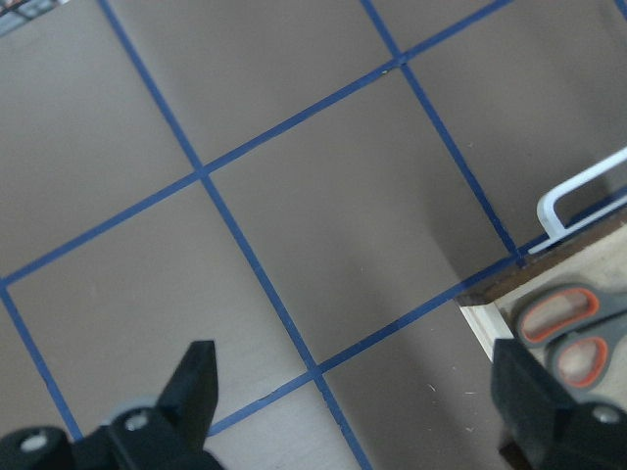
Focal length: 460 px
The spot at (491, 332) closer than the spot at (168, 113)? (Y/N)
Y
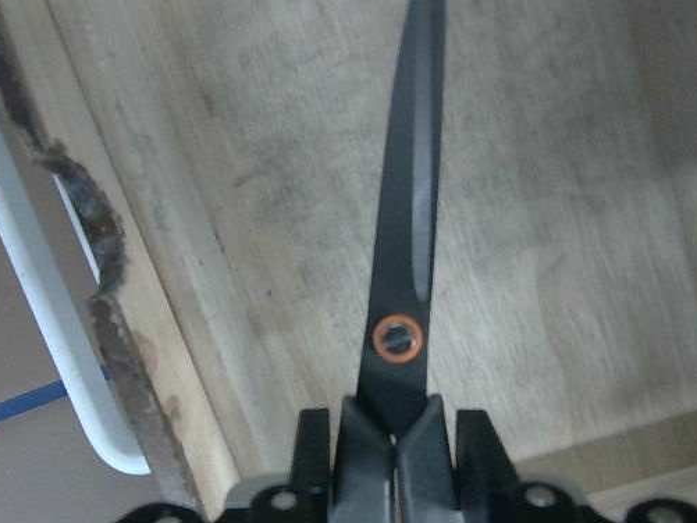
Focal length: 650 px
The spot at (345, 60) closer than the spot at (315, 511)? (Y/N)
N
